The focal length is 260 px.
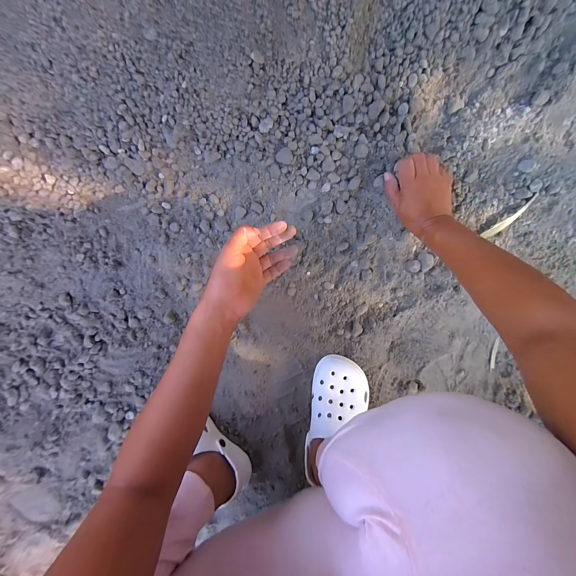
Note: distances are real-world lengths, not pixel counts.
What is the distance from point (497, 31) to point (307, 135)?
0.319m

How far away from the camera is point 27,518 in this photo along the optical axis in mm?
546

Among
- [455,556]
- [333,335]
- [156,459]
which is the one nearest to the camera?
[455,556]

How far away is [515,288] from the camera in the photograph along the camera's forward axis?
0.895 feet

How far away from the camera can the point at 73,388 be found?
0.515 meters

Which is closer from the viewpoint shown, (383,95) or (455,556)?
(455,556)

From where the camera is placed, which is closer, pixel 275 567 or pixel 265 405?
pixel 275 567

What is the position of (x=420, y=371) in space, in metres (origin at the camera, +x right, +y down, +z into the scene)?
(0.260, 0.164, 0.513)

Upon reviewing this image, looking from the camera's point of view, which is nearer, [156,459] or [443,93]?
[156,459]

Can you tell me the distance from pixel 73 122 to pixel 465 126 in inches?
25.74

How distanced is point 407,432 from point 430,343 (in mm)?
386

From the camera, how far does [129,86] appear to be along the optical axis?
39.2cm

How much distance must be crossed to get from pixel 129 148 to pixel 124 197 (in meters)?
0.084

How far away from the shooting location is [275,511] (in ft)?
1.322

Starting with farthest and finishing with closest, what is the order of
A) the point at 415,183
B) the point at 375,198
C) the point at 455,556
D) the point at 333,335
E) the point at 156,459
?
1. the point at 333,335
2. the point at 375,198
3. the point at 415,183
4. the point at 156,459
5. the point at 455,556

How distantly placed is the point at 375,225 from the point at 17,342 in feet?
2.395

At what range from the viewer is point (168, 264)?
1.628 feet

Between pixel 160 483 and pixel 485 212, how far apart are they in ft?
2.065

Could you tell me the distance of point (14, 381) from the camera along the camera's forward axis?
522 mm

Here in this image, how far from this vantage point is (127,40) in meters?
0.356

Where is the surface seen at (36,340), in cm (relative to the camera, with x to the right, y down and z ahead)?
(-50.2, 10.5, 52.1)

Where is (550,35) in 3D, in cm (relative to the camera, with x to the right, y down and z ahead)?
(41.3, -39.9, 41.2)

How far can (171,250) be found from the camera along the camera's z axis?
19.26 inches
